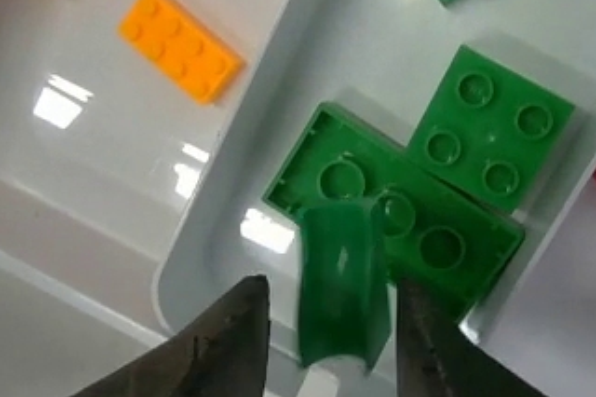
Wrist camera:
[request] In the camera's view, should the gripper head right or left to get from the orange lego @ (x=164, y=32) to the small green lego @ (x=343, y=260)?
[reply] Right.
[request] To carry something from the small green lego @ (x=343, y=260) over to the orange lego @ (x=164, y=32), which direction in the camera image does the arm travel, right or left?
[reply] Left.
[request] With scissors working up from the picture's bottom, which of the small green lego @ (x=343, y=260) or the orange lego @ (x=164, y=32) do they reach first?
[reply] The small green lego.
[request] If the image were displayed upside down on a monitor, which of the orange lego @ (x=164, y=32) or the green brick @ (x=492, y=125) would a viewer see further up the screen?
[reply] The green brick.
